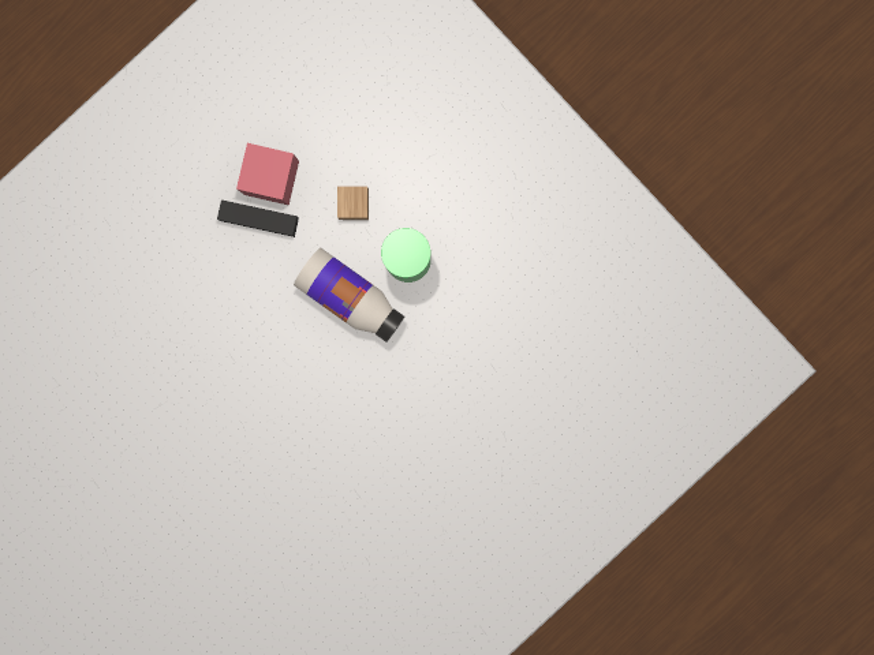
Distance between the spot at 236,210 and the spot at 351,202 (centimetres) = 11 cm
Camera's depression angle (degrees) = 89°
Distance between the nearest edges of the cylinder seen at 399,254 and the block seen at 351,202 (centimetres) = 3 cm
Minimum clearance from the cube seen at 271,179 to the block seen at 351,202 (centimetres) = 4 cm
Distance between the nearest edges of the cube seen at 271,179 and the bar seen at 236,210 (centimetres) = 1 cm
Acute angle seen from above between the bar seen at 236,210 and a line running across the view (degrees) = 12°
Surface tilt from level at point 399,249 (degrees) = 0°
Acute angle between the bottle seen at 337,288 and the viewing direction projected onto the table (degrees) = 54°
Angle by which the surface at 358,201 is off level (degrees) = 0°
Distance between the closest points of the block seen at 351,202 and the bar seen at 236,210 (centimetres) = 4 cm
